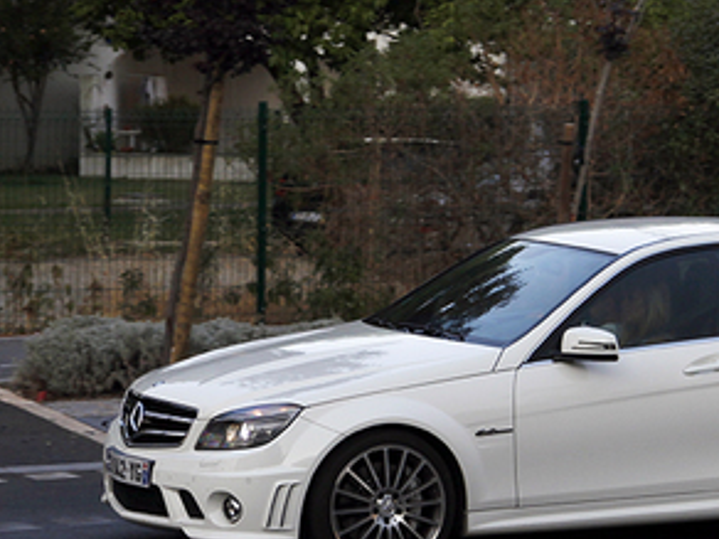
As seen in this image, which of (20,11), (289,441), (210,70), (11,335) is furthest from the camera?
(20,11)

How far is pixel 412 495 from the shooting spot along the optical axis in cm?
805

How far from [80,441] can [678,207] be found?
871 centimetres

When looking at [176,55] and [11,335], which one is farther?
[11,335]

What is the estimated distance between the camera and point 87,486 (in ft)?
35.0

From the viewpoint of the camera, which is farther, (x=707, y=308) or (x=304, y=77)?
(x=304, y=77)

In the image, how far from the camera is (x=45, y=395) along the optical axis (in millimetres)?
13850

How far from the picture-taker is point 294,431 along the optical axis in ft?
25.7

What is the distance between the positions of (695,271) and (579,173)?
9.25 m

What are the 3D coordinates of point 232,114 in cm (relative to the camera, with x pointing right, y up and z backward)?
(-120, 148, -1832)

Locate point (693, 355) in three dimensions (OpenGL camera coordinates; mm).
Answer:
(1500, -387, -8507)

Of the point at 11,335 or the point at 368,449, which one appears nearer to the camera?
the point at 368,449

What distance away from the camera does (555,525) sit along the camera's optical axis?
828 centimetres

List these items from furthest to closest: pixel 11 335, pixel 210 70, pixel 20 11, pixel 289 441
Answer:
pixel 20 11 > pixel 11 335 > pixel 210 70 > pixel 289 441

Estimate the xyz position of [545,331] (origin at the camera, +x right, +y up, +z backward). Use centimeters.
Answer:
(82, -27, -835)

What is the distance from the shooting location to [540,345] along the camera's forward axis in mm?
8291

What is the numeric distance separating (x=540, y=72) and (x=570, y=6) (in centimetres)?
197

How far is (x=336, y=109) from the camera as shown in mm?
17732

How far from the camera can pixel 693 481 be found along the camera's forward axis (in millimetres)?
8473

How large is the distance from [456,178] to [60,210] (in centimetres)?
362

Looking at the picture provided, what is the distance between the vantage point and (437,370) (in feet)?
26.6

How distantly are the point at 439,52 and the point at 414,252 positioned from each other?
2.84m

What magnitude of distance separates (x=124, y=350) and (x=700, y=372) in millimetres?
6366
